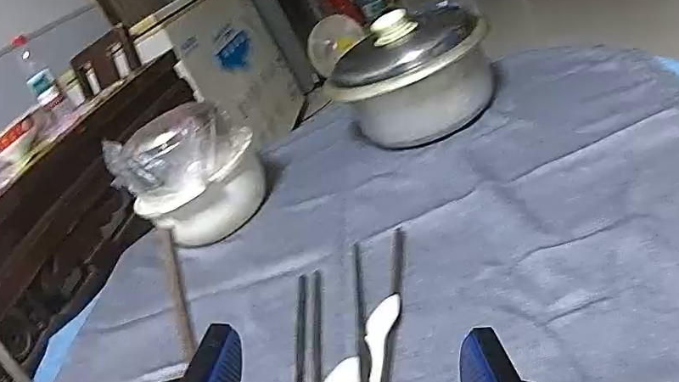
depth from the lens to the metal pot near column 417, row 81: 21.6 in
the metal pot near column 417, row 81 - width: 7.6 in
